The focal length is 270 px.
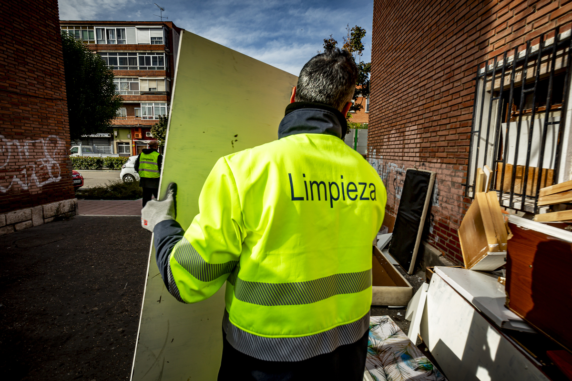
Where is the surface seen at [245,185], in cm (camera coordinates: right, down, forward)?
(-13, -1, 84)

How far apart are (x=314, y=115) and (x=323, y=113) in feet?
0.13

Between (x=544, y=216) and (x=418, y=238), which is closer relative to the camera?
(x=544, y=216)

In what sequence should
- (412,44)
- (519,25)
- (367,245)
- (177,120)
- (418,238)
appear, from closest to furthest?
(367,245) < (177,120) < (519,25) < (418,238) < (412,44)

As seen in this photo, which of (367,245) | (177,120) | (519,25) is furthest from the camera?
(519,25)

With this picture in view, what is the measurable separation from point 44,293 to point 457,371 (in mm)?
4404

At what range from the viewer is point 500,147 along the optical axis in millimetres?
2930

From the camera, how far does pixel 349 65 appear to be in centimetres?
109

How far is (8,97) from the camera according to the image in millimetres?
5238

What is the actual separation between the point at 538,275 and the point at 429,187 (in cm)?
276

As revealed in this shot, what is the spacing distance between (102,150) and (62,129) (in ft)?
97.4

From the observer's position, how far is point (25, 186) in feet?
18.4

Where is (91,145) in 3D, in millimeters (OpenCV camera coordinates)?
(-22454, -5152, 31031)

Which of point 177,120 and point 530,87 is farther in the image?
point 530,87

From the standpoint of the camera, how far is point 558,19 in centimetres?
221

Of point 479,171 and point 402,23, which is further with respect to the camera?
point 402,23

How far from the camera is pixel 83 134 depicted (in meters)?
10.8

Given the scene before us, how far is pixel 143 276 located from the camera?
386 centimetres

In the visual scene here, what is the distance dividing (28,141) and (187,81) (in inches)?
257

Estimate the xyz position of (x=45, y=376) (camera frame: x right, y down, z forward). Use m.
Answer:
(-1.92, 1.49, 2.14)

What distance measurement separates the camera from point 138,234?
5.71m

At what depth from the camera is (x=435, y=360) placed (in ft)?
7.19

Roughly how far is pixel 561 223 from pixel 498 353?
2.73 feet
